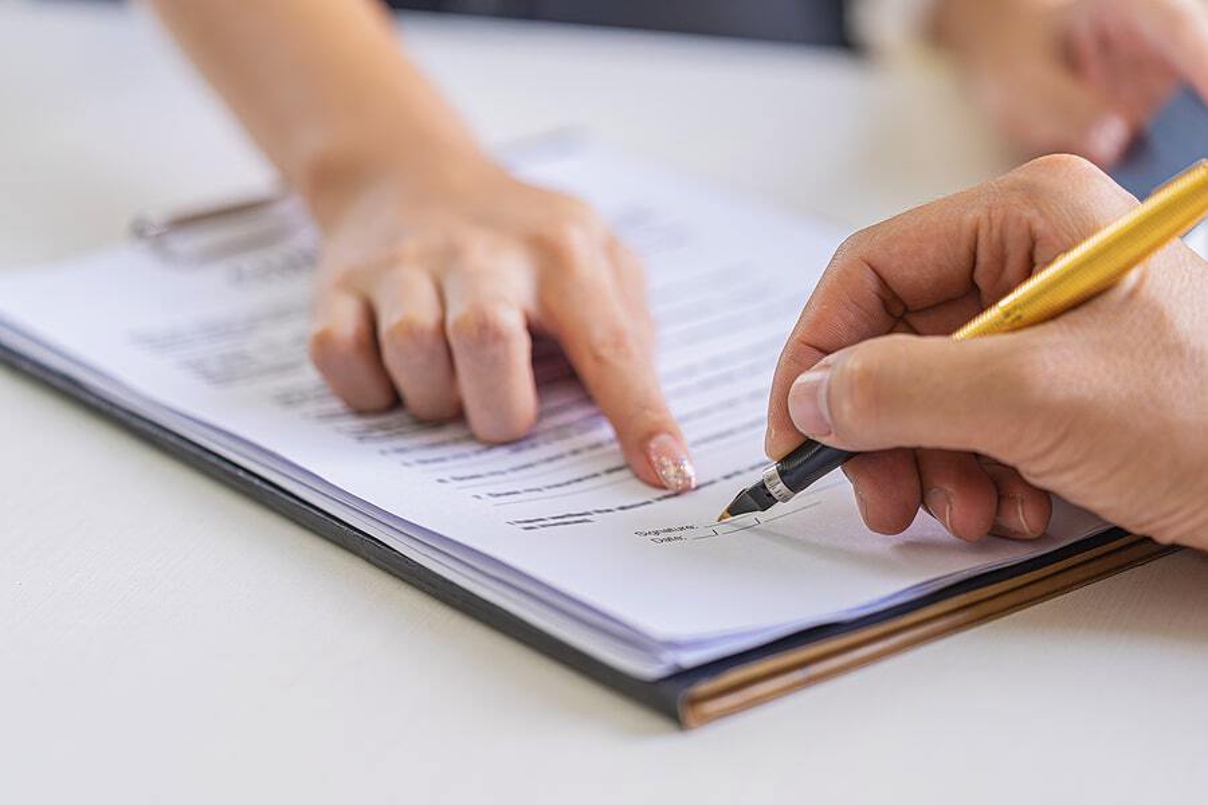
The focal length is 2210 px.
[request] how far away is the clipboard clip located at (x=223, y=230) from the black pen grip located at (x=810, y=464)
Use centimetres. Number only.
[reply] 30.5
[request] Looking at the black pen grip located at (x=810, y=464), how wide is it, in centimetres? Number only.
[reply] 0.9
